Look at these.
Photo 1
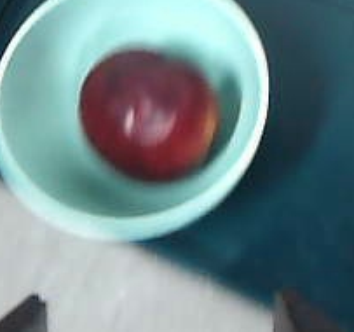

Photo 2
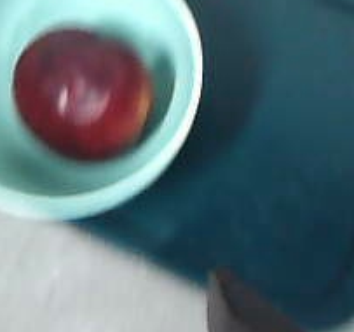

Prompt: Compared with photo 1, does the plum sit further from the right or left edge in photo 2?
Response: right

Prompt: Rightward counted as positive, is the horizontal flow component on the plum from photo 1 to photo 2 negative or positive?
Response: negative

